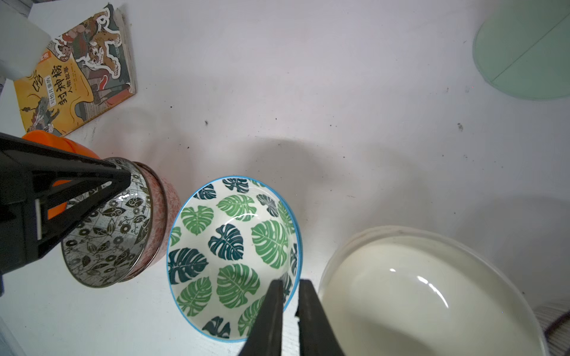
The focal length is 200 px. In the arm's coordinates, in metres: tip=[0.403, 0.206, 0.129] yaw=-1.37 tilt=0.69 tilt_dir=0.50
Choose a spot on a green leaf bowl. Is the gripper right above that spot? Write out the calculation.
Green leaf bowl: pixel (234, 244)
Spot straight below the gripper: (314, 251)
Gap right in the picture ≈ -0.082 m
Gap up in the picture ≈ 0.007 m
Picture right, in the arm's axes = (cos(yaw), sin(yaw)) = (cos(-1.37), sin(-1.37)) = (0.199, -0.980)
Picture up, in the arm's axes = (-sin(yaw), cos(yaw)) = (0.980, 0.199)
Move = gap right × picture right + gap up × picture up = -0.082 × (0.199, -0.980) + 0.007 × (0.980, 0.199) = (-0.009, 0.082) m
New position = tip + move = (0.403, 0.206) + (-0.009, 0.082) = (0.394, 0.288) m
Distance to move = √((-0.009)² + 0.082²) = 0.082 m
Lined up (within 0.02 m)? 0.082 ≥ 0.02, so no
